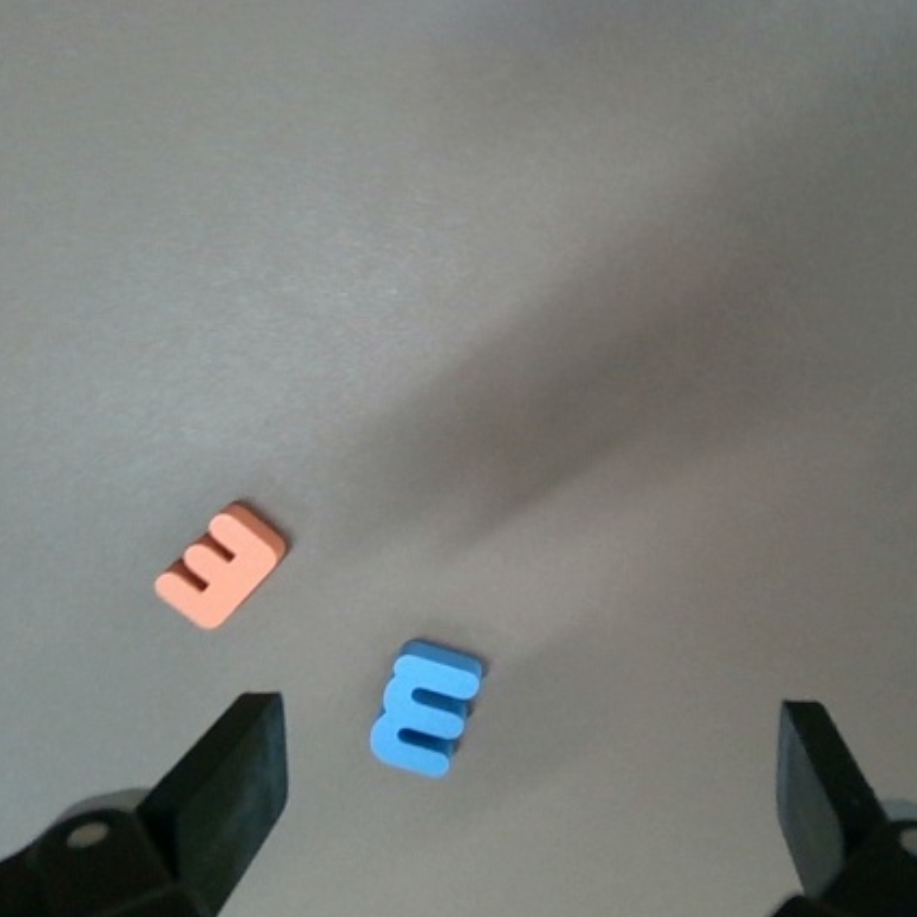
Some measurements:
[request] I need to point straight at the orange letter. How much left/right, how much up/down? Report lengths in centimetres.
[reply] Left by 8.5 centimetres, up by 1.9 centimetres
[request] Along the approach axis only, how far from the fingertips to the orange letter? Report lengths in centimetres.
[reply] Around 5.9 centimetres
